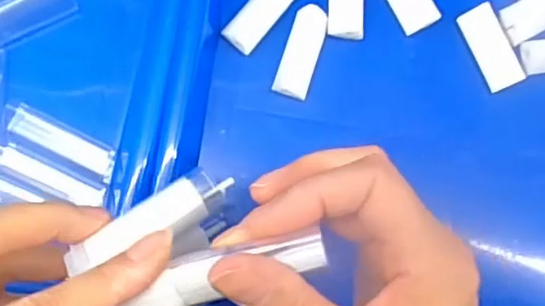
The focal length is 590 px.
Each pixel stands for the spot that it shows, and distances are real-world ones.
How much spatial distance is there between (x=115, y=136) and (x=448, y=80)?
0.591 ft

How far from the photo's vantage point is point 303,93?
314 millimetres

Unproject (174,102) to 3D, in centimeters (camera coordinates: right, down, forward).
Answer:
(-4.7, -2.4, 28.2)

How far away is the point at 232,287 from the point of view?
186 mm

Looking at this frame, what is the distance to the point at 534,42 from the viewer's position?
33.2 cm

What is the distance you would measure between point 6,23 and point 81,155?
77mm

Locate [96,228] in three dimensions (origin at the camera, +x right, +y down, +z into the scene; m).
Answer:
(-0.066, 0.028, 0.219)

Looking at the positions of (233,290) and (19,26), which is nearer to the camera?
(233,290)

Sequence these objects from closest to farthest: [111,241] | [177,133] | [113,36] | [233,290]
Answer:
1. [233,290]
2. [111,241]
3. [177,133]
4. [113,36]

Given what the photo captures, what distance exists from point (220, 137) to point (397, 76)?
100 millimetres

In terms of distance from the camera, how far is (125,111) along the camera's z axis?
0.996 feet

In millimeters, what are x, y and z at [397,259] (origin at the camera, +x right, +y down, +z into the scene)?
(41, 36, 201)

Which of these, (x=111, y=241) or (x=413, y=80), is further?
(x=413, y=80)

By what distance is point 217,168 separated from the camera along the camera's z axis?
0.31 meters

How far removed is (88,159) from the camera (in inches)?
11.69

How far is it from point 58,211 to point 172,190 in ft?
0.14

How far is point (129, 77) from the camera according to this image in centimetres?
30.8

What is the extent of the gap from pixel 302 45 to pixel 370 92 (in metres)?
0.04

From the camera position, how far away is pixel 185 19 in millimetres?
287

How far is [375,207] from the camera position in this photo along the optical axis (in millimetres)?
203

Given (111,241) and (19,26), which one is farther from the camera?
(19,26)

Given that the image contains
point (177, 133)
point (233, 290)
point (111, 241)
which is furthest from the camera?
point (177, 133)

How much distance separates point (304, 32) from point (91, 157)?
0.13 m
